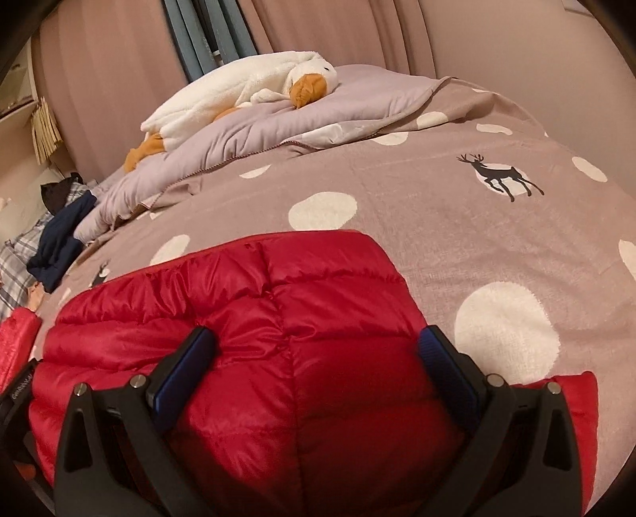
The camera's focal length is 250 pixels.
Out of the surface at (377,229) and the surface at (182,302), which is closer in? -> The surface at (182,302)
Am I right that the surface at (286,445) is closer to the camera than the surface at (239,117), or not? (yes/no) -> Yes
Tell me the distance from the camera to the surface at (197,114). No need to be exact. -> 48 cm
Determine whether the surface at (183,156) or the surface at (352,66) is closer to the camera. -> The surface at (183,156)
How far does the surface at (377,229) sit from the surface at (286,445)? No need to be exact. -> 16 cm
